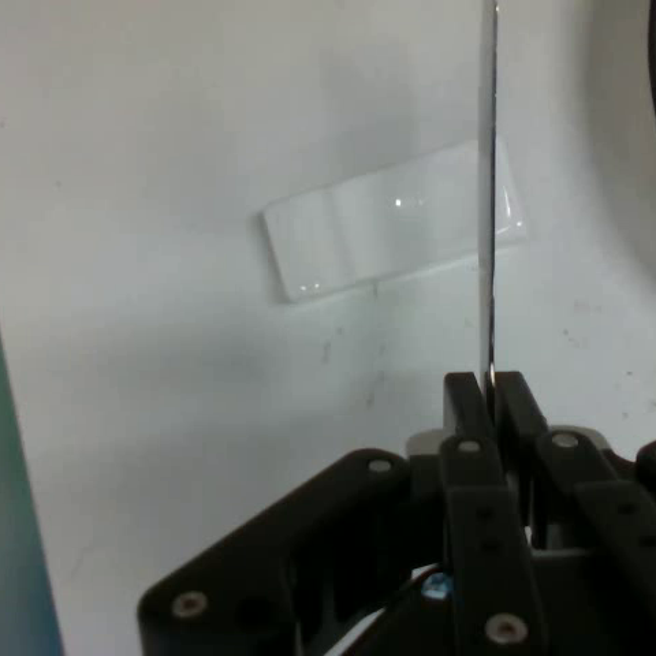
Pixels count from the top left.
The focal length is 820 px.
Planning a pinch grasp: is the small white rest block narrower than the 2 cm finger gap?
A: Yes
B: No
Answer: B
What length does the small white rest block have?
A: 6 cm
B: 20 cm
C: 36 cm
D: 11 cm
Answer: A
